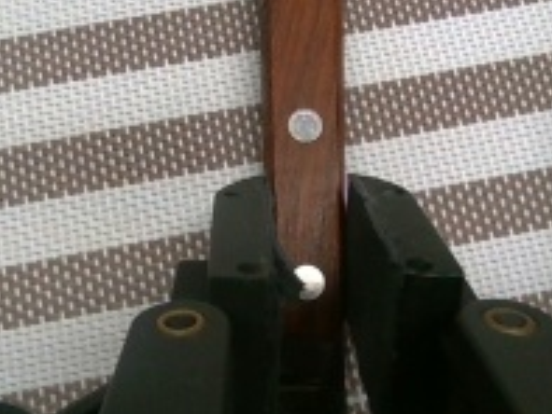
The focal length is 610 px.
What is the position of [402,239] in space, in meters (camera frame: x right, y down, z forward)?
(0.016, 0.004, 0.080)

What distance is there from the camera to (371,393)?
0.272 ft

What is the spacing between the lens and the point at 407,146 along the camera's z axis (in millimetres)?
118

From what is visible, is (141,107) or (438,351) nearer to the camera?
(438,351)

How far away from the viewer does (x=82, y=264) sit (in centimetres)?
11.0

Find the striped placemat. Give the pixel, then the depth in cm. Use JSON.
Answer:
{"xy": [74, 96], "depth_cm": 11.7}

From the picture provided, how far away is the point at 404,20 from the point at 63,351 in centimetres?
9.1

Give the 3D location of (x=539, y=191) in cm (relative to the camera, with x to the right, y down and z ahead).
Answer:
(4.9, -0.3, 11.6)

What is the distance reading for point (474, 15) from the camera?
12.4cm

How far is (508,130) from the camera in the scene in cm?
11.9

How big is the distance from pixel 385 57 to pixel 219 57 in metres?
0.033

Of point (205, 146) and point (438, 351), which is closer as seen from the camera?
point (438, 351)

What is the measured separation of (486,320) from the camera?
0.073 metres

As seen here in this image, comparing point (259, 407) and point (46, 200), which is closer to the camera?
point (259, 407)

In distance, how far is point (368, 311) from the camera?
84 mm

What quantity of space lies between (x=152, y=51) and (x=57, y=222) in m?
0.038

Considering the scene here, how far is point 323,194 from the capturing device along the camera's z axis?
0.094m

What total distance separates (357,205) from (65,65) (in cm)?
6.6
